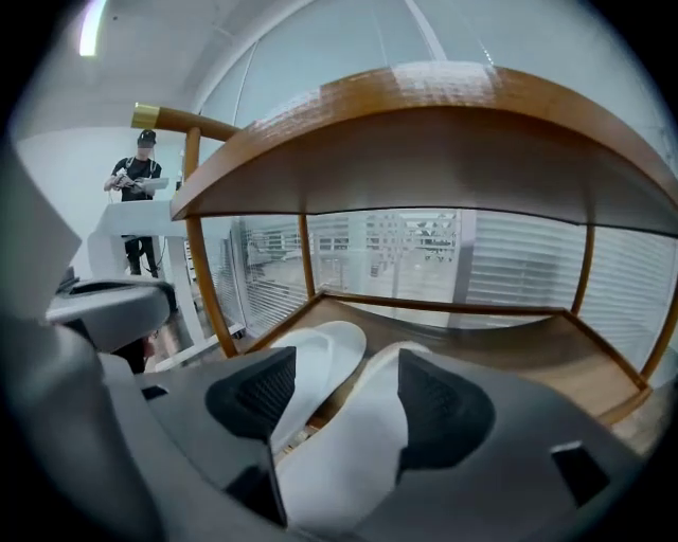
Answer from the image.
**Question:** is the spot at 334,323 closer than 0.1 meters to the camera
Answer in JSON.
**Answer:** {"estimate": false}

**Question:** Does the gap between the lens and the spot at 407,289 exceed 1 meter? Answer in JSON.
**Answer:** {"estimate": false}

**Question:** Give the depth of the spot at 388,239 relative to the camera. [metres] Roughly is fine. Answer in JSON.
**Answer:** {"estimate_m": 0.41}

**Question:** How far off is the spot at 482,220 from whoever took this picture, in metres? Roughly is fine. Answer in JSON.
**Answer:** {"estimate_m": 0.28}

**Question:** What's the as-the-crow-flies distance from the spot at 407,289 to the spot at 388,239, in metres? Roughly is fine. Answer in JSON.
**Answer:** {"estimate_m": 0.14}

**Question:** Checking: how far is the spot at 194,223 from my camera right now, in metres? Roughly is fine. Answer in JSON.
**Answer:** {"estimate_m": 0.15}

